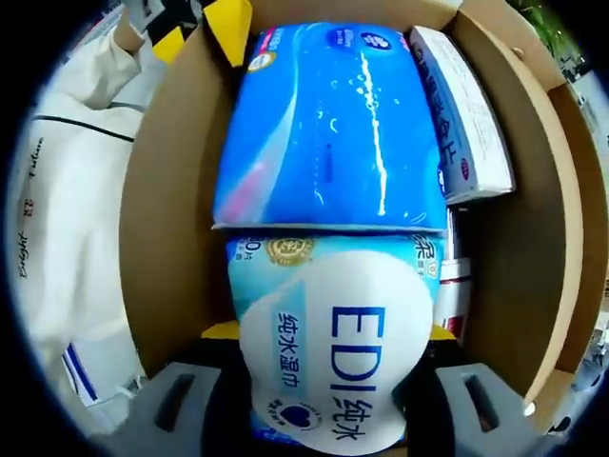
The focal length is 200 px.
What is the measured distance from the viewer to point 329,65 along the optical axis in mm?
70

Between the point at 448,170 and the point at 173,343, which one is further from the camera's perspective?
the point at 448,170

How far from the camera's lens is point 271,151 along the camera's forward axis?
0.07 meters

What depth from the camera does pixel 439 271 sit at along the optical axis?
72 millimetres

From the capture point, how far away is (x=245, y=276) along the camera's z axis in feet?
0.24

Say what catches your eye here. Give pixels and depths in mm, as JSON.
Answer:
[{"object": "wet-wipe pack", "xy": [324, 286], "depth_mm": 64}]

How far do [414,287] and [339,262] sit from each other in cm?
2.7

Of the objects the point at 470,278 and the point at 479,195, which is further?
the point at 470,278

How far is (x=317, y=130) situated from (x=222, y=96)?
0.07m

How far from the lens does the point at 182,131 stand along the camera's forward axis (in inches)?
2.43

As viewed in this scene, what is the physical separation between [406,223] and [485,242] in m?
0.07

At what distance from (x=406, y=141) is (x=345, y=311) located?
0.07 metres

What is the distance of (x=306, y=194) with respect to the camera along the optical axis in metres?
0.07

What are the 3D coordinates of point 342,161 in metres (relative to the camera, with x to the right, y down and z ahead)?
(0.008, -0.025, 0.067)

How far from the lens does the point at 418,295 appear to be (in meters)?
0.06

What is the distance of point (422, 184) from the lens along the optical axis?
0.07m

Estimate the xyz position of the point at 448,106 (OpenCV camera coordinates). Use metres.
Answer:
(0.063, -0.062, 0.069)
